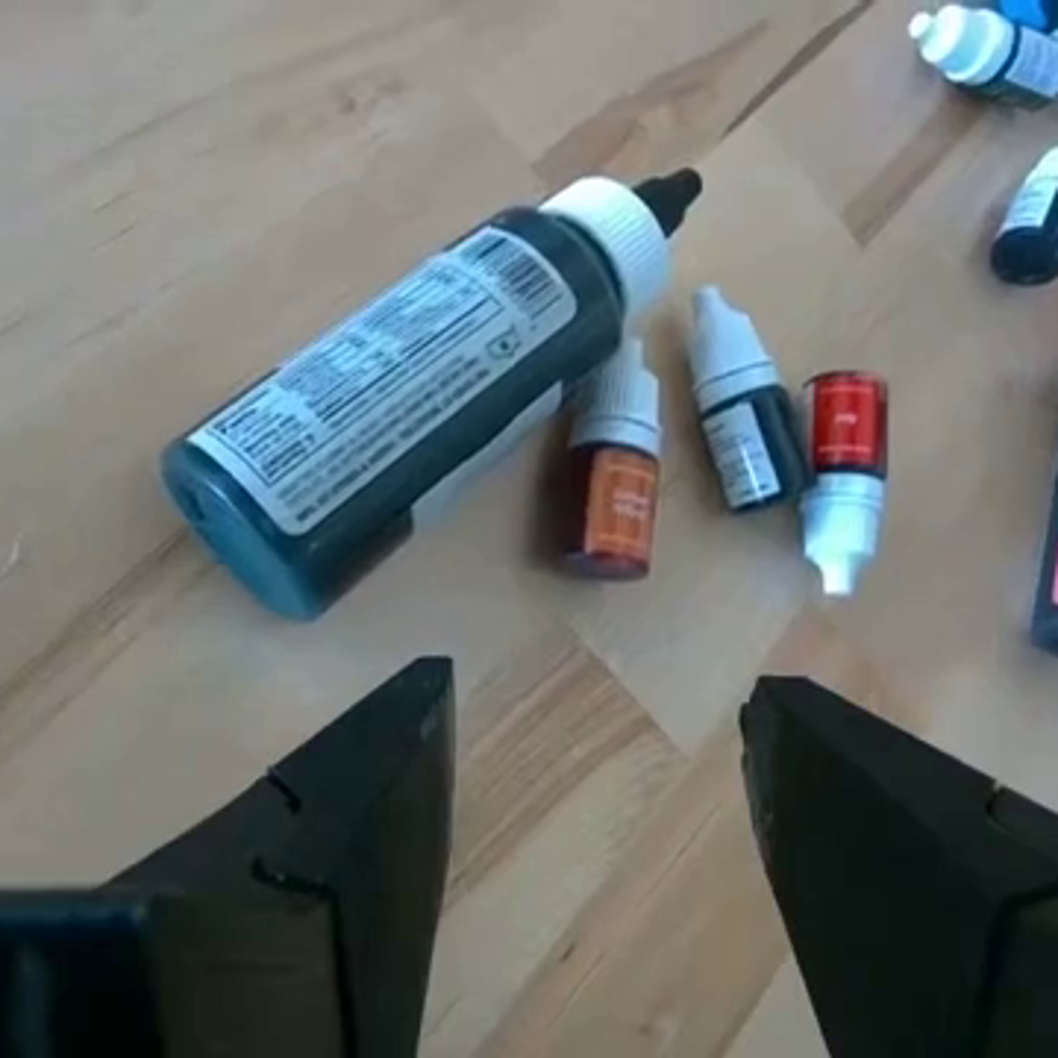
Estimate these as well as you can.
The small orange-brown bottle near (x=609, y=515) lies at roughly 18.8 cm from the camera.
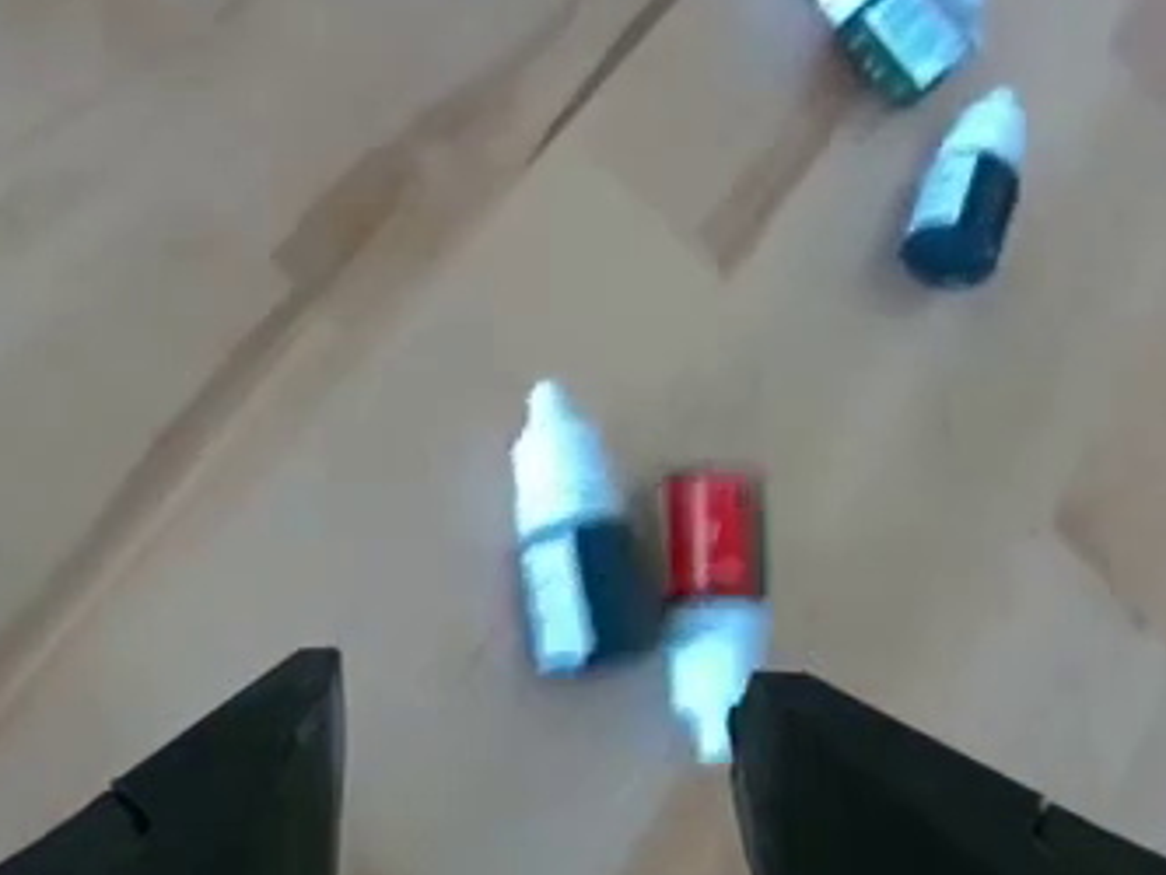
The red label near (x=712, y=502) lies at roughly 20.4 cm from the camera.
